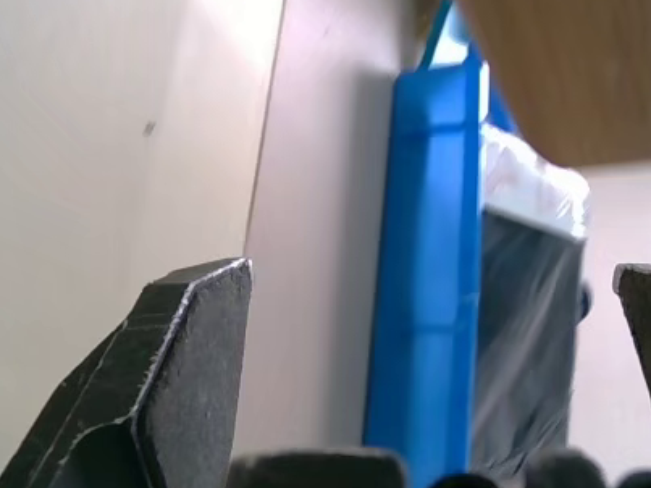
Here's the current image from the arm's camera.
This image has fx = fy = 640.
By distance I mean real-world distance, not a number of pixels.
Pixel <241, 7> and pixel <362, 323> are 188 mm apart.
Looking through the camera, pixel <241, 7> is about 275 mm away.
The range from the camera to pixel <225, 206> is 254 mm.
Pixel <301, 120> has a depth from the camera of 319 mm.
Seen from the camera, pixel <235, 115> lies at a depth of 265 mm.
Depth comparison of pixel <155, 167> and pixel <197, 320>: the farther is pixel <155, 167>.
